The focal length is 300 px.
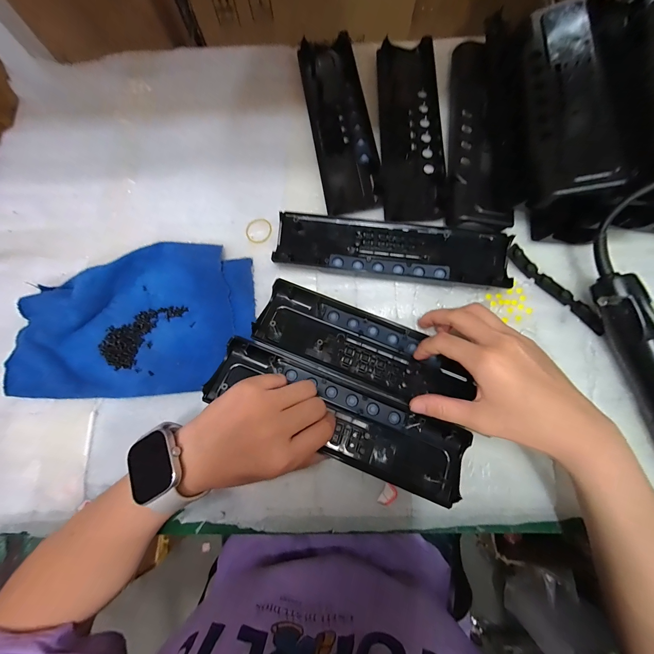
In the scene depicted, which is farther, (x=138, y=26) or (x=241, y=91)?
(x=138, y=26)

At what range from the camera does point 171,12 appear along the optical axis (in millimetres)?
858

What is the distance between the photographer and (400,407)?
296 millimetres

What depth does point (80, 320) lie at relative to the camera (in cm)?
31.7

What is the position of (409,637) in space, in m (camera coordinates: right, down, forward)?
(0.059, 0.222, 0.216)

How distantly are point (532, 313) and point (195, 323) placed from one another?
0.35m

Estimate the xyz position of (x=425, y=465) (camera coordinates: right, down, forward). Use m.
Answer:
(0.092, 0.130, 0.285)

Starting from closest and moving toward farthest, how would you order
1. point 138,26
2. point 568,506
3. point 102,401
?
point 568,506
point 102,401
point 138,26

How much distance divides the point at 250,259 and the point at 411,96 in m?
0.29

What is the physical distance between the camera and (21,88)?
398 millimetres

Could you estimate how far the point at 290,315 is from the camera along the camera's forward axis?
12.43 inches

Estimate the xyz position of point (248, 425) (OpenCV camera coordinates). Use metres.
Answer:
(-0.056, 0.070, 0.216)

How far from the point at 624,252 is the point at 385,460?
0.34 metres

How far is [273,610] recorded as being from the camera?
0.24 m

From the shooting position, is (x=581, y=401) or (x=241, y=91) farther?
(x=241, y=91)

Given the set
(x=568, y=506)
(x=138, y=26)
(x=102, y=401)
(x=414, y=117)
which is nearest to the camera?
(x=568, y=506)

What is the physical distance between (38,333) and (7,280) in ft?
0.28

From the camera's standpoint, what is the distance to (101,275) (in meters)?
0.32

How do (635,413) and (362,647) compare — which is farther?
(635,413)

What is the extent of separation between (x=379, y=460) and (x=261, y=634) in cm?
15.3

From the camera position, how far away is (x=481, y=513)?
28.0 cm

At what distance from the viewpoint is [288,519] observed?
28.8cm

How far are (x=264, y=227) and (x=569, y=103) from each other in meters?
0.33
